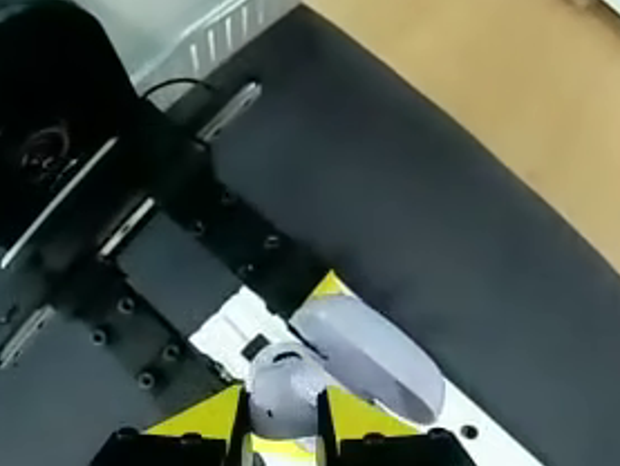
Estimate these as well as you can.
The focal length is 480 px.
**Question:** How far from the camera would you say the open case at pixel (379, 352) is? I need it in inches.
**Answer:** Approximately 4.8in.

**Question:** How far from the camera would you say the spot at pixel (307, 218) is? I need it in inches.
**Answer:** Approximately 14.7in.

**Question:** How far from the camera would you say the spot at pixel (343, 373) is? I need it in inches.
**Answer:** Approximately 4.9in.

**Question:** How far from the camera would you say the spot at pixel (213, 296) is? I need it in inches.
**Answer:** Approximately 13.8in.

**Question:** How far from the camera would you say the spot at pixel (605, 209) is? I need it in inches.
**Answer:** Approximately 48.6in.

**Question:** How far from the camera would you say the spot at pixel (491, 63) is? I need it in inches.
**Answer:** Approximately 53.8in.

